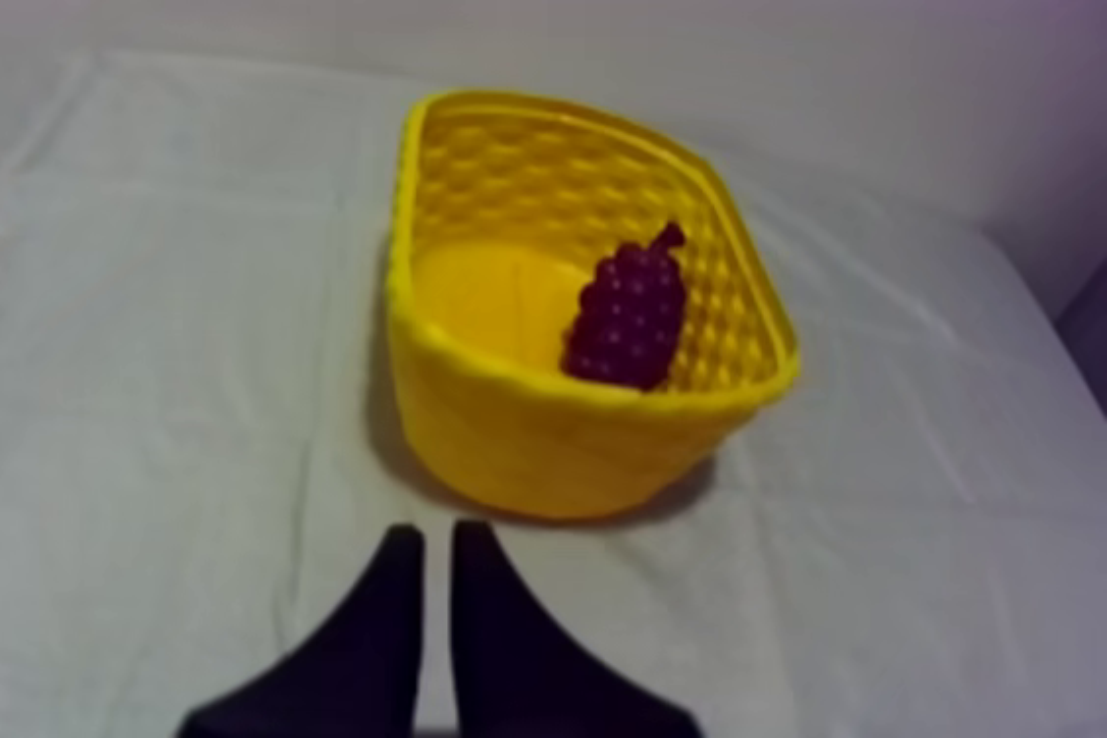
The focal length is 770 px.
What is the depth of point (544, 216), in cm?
48.3
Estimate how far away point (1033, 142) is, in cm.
68.3
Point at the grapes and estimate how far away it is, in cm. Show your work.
Position in the image: (631, 315)
Opposite edges: (579, 292), (683, 310)
Size in pixels = √((683 − 579)² + (310 − 292)²) = 106 px
Actual size ≈ 5.8 cm
Depth = focal length × actual size ÷ size in pixels = 770 × 5.8 ÷ 106 = 42.1 cm
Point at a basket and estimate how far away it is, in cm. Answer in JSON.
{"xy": [544, 438], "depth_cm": 30.3}
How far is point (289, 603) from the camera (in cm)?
31.0
